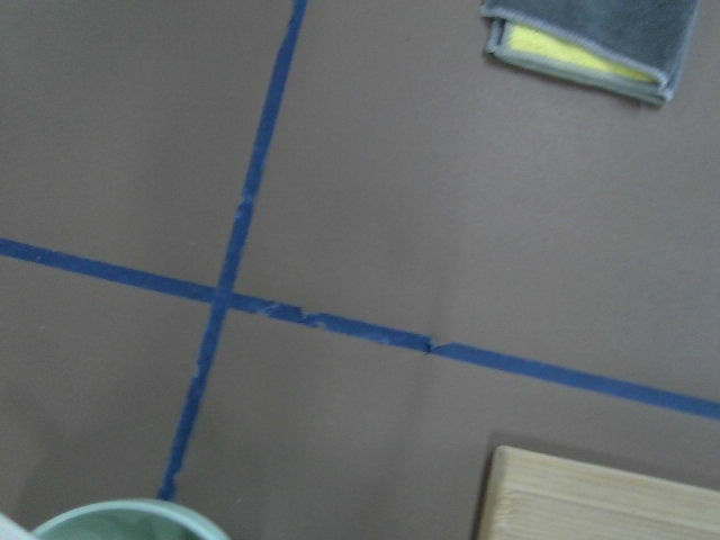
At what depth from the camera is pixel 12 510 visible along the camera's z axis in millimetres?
292

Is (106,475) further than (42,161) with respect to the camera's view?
No

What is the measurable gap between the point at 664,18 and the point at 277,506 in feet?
1.236

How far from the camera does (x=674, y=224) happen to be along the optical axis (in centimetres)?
31.7

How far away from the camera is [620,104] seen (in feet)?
1.076

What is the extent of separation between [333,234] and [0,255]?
20.1cm

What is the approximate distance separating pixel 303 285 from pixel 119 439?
13.7 centimetres

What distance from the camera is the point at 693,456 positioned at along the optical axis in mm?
297

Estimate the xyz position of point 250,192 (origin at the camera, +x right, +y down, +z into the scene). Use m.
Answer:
(-0.068, -0.046, 0.318)

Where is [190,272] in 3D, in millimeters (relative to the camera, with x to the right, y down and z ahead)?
(-102, 3, 311)

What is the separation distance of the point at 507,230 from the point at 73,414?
27.7 centimetres

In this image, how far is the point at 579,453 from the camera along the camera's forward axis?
29.7cm

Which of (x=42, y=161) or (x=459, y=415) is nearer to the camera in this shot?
(x=459, y=415)

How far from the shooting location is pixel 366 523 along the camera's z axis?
29.2cm

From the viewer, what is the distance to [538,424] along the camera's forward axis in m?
0.300

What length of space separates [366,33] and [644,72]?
175 millimetres

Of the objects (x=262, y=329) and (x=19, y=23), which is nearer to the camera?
(x=262, y=329)

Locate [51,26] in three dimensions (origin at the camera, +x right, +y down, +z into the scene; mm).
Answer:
(-200, -156, 333)

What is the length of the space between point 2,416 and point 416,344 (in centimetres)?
24.3

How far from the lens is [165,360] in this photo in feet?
0.998

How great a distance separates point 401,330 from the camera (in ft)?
1.007
